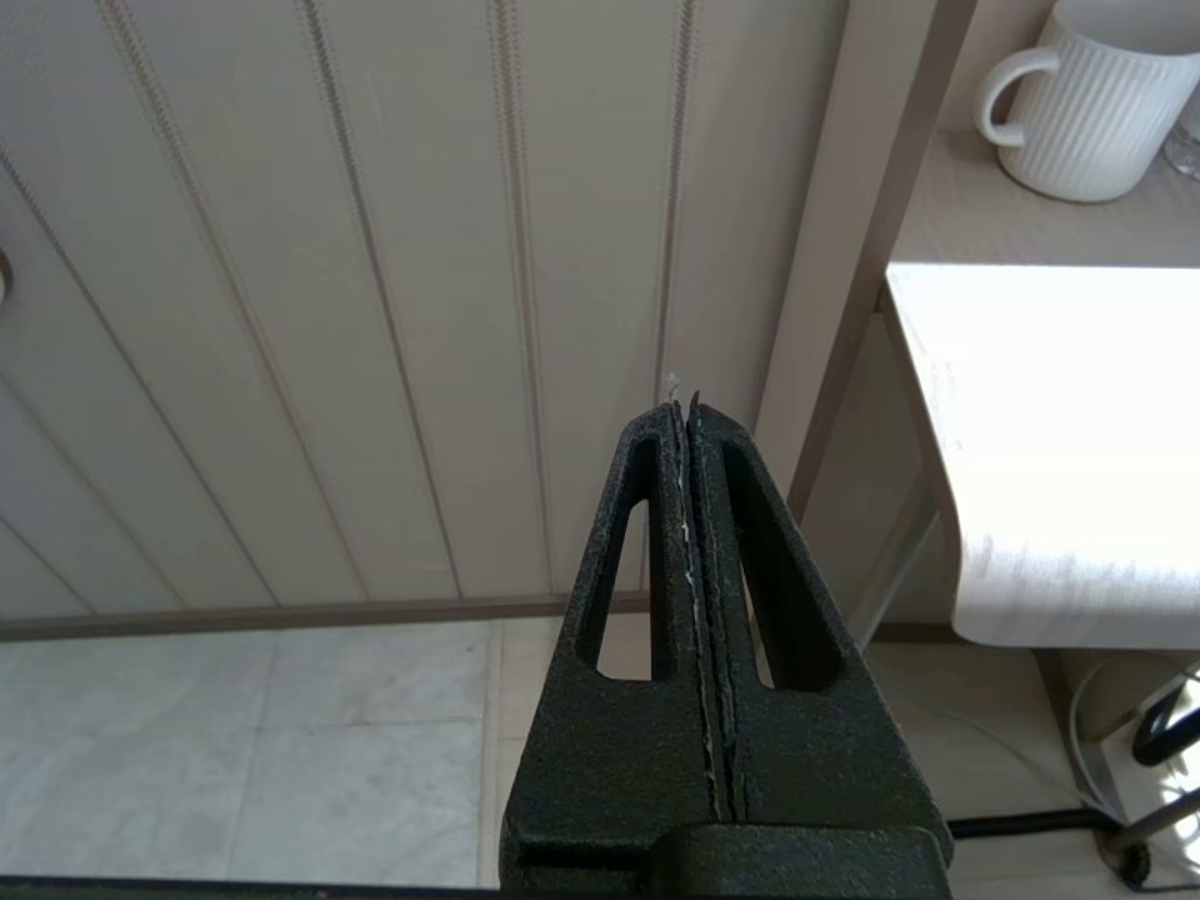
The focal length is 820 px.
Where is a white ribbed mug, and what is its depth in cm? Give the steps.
Location: (1090, 123)
Endpoints: (1027, 50), (1167, 131)
Size in pixels = √((1167 - 1027)² + (131 - 50)²) = 162 px
Real size ≈ 9.9 cm
Depth = focal length · real size / size in pixels = 820 · 9.9 / 162 = 50.1 cm
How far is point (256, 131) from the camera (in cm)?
61.2
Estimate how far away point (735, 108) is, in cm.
60.1
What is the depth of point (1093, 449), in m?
0.393
